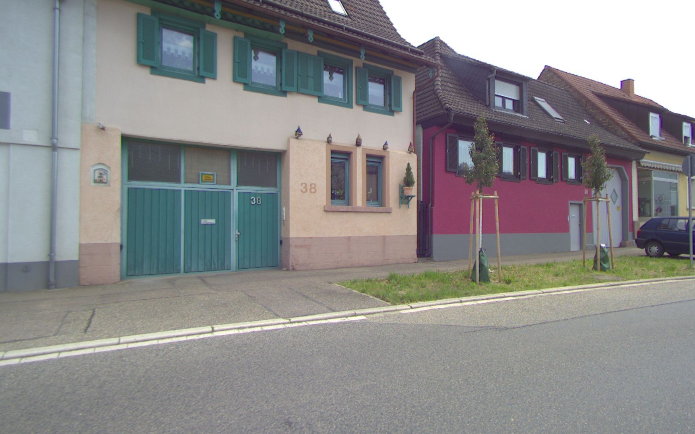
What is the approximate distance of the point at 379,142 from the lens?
11.7 meters

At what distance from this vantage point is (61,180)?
25.1ft

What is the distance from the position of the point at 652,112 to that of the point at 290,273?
877 inches

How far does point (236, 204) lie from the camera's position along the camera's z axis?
9859 millimetres

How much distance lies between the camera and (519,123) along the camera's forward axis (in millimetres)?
13402

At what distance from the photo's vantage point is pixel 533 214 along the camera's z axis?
15.1m

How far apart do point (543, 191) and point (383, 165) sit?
7757mm

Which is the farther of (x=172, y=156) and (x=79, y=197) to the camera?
(x=172, y=156)

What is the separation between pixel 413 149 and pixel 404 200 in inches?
78.2

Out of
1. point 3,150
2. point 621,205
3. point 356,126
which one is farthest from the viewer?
point 621,205

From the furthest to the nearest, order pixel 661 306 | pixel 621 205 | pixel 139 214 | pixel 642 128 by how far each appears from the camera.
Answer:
pixel 642 128 → pixel 621 205 → pixel 139 214 → pixel 661 306

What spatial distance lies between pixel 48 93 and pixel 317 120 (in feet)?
18.7

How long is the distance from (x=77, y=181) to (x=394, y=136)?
8.05 m

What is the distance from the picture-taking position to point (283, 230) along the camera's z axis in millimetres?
10226

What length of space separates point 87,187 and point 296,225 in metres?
4.45

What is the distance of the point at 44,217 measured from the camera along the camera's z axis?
7.51m

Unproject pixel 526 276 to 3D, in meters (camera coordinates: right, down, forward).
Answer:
(4.06, 1.31, 8.89)

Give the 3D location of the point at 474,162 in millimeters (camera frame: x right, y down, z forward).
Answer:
(2796, -1159, 8661)

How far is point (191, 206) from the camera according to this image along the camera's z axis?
9.25 m

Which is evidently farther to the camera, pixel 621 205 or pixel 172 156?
pixel 621 205

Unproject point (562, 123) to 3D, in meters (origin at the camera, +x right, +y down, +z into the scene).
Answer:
(9.16, -3.84, 16.59)

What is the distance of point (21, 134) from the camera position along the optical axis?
7310 mm

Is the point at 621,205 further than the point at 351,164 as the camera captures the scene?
Yes
